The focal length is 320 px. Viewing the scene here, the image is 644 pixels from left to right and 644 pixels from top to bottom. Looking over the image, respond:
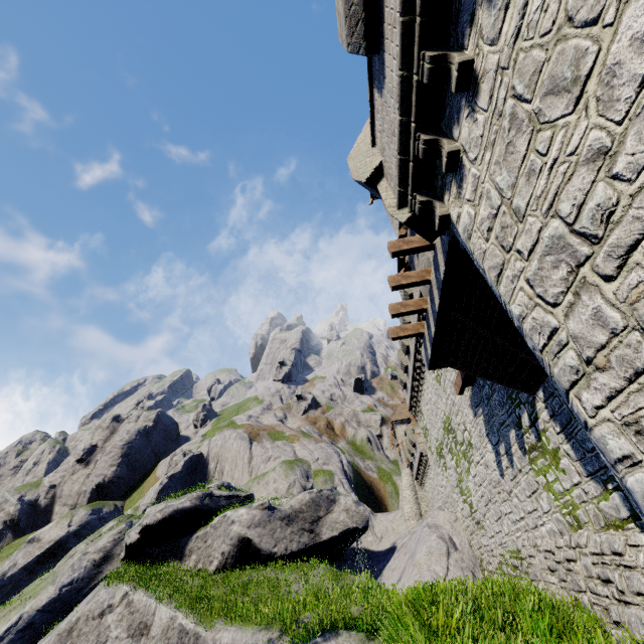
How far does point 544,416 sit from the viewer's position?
32.8 feet

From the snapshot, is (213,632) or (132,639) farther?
(132,639)

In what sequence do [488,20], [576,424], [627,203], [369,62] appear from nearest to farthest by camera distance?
[627,203] < [488,20] < [369,62] < [576,424]

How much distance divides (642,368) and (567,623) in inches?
388

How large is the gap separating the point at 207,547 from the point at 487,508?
777 inches

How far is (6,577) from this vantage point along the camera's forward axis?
1544 inches

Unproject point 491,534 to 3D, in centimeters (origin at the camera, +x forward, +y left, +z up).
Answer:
(1672, -880, -1105)

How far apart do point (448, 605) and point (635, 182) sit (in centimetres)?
1030

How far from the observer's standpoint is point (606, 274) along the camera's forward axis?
8.11ft

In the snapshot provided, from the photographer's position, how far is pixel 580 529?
928 cm

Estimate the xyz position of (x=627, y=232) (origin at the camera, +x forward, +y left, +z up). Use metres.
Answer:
(2.24, -2.12, 0.62)

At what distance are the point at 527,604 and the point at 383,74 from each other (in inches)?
534

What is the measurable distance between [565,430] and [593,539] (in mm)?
2826

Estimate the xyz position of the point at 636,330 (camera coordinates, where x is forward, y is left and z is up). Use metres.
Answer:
(2.31, -2.25, -0.06)

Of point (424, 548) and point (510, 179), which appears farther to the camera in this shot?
point (424, 548)

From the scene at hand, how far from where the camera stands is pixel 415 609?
8.70 metres

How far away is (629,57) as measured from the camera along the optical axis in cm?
201

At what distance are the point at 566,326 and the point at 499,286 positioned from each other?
1189mm

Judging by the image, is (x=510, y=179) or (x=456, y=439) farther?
(x=456, y=439)

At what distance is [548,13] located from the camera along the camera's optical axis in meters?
2.56

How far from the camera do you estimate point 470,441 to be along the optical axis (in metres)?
17.3

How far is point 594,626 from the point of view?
812 centimetres

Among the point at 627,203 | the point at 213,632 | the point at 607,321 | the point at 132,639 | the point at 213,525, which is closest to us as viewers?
the point at 627,203
